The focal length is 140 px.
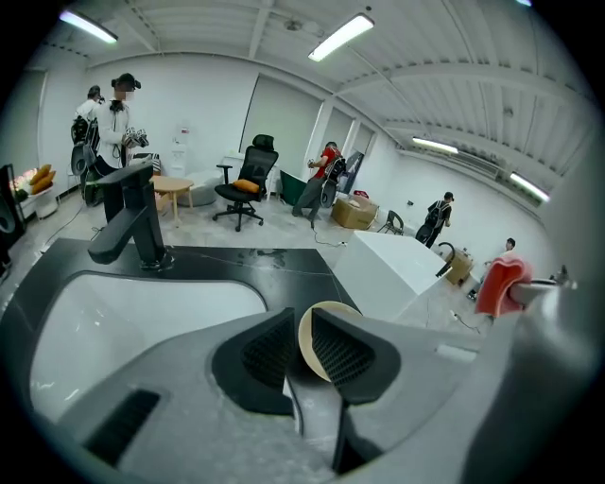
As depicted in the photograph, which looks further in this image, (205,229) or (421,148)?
(421,148)

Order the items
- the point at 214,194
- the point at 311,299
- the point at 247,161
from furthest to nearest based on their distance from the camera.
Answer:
the point at 214,194 → the point at 247,161 → the point at 311,299

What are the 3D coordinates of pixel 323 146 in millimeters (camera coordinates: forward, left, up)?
(3214, -536, 2241)

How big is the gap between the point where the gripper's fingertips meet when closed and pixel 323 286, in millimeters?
215

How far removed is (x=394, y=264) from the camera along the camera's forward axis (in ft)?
3.11

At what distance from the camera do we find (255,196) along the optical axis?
168.6 centimetres

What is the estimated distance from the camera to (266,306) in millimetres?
234

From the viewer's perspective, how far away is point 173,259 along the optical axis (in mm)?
231

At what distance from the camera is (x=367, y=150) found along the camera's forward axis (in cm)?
368.1

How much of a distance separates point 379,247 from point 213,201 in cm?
245.9

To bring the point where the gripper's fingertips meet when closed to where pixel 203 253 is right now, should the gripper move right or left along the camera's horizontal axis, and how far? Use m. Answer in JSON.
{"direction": "left", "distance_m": 0.225}

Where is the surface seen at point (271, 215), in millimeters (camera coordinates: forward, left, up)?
(2379, 520, 362)

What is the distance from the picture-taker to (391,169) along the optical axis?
411.3 centimetres

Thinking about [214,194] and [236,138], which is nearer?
[214,194]

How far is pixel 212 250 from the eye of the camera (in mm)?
293

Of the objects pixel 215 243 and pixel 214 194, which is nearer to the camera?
pixel 215 243

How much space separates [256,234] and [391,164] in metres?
4.83

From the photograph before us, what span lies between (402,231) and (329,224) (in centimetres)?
183.3

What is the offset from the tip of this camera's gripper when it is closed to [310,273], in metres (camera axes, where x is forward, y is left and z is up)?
(0.225, -0.012, -0.036)

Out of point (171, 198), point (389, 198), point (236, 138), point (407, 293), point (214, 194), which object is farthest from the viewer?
point (389, 198)

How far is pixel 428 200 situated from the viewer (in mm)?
3321

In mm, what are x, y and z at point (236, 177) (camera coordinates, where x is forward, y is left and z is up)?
(2387, 1207, 1091)

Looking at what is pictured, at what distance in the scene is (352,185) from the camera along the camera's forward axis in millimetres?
4246

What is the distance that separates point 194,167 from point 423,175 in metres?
5.97

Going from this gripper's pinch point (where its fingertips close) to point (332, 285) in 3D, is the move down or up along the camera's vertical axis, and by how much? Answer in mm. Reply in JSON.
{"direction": "down", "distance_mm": 63}

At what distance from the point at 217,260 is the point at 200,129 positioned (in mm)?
3202

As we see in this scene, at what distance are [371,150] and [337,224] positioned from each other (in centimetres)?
266.4
